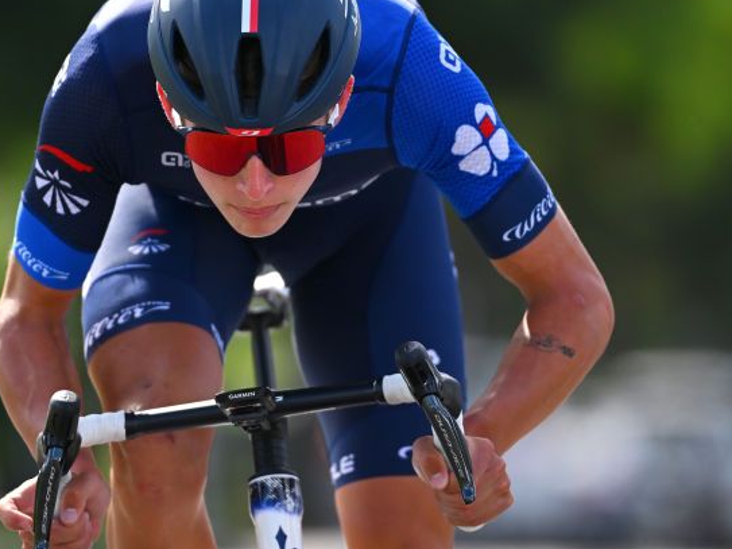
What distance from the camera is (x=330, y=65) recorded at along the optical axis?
8.29 m

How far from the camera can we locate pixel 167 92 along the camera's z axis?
8.32m

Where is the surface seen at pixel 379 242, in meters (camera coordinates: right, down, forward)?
(0.03, -0.08, 10.43)

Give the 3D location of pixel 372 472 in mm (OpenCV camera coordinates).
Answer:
(15, 449, 9868)

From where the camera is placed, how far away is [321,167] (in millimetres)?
9140

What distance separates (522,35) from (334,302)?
33189 mm

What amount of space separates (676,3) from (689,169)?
4.43 m

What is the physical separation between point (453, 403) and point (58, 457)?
0.73m

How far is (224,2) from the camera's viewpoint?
27.1ft

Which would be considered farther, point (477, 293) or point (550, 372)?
point (477, 293)

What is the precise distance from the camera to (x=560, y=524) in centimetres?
5557

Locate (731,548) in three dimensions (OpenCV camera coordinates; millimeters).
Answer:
(4433, 3321, 52882)

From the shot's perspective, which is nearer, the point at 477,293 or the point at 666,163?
the point at 666,163

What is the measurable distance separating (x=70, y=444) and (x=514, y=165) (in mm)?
1482

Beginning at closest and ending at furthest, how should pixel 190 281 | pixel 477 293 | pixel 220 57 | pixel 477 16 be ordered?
pixel 220 57, pixel 190 281, pixel 477 16, pixel 477 293

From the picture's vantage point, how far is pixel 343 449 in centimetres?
1009

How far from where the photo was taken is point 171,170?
929 centimetres

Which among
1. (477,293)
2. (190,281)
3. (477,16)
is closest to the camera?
(190,281)

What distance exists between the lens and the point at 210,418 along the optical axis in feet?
27.0

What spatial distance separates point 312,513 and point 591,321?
59.4 m

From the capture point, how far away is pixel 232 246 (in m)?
9.99

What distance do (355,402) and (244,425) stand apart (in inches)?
15.8

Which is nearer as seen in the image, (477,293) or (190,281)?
(190,281)
